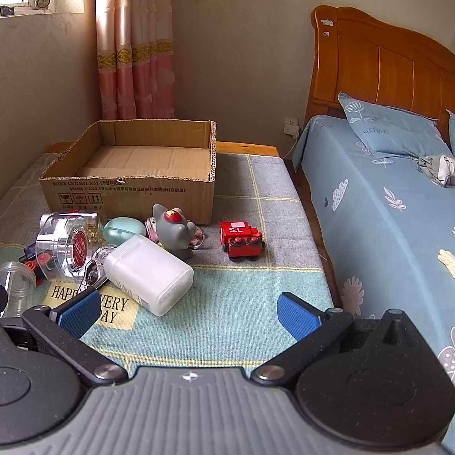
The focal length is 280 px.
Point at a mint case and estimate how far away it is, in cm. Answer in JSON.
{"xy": [122, 229], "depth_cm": 35.8}
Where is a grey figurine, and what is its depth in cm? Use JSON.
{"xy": [173, 227], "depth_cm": 29.9}
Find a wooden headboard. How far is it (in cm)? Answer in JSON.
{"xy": [394, 61], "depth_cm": 94.9}
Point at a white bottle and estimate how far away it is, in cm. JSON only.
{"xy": [149, 275], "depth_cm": 27.9}
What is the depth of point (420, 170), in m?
0.819
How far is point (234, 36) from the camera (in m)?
1.158
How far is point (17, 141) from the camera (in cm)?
49.3
